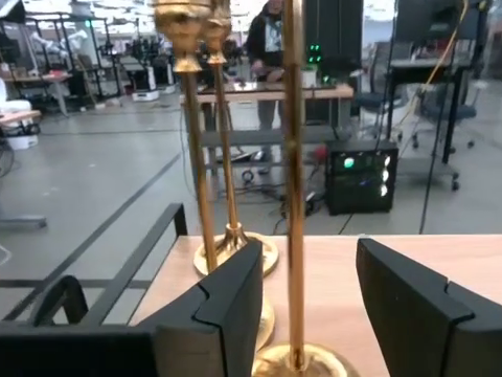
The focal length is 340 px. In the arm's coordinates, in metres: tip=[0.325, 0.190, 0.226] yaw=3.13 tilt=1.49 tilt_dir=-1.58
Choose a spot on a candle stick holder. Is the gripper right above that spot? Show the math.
Candle stick holder: pixel (271, 361)
Going straight down, the gripper lands: below the image
Offset right in the image ≈ -0.012 m
Offset up in the image ≈ 0.032 m
Image right, in the arm's axes = (cos(yaw), sin(yaw)) = (cos(3.13), sin(3.13)) = (-1.000, 0.012)
Image up, in the arm's axes = (-sin(yaw), cos(yaw)) = (-0.012, -1.000)
Move = offset right × image right + offset up × image up = -0.012 × (-1.000, 0.012) + 0.032 × (-0.012, -1.000) = (0.012, -0.032) m
Goal = tip + move = (0.325, 0.190) + (0.012, -0.032) = (0.337, 0.158) m
Distance to move = √(0.012² + (-0.032)²) = 0.034 m
Lined up (within 0.02 m)? 0.034 ≥ 0.02, so no
